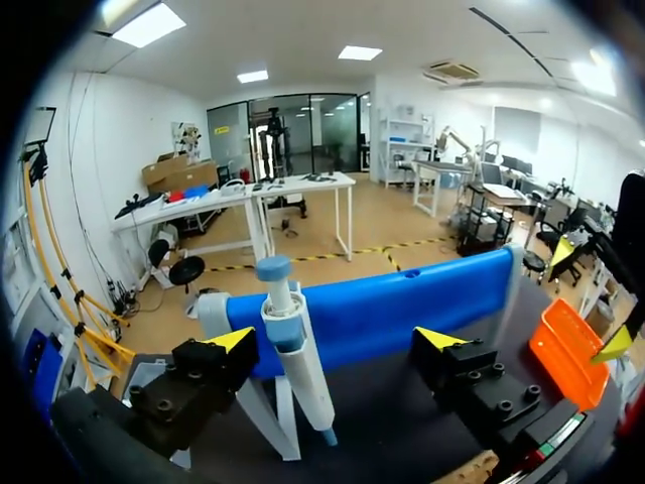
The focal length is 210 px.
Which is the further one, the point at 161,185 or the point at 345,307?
the point at 161,185

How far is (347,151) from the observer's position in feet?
17.65

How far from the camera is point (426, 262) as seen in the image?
190.9cm

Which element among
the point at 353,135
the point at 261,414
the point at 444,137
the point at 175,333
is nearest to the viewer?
the point at 261,414

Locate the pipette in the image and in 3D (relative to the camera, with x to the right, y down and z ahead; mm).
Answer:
(292, 353), at (-21, 53, 102)

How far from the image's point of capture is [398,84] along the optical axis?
336.5 cm

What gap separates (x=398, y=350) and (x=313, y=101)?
19.364 feet

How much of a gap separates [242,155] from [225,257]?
3851mm

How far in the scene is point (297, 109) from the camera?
452.2 cm

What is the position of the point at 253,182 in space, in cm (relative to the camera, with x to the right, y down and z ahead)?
(-208.7, -185.2, 515.7)

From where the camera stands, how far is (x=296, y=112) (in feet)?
14.97

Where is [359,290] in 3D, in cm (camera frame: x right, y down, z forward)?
(1.8, 2.6, 14.2)

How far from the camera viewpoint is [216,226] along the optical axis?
9.357 ft

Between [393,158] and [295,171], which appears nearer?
[393,158]

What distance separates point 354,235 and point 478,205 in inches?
61.96

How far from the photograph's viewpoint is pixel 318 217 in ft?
9.59

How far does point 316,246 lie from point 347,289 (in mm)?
2122

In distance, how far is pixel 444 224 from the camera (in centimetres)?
264.2
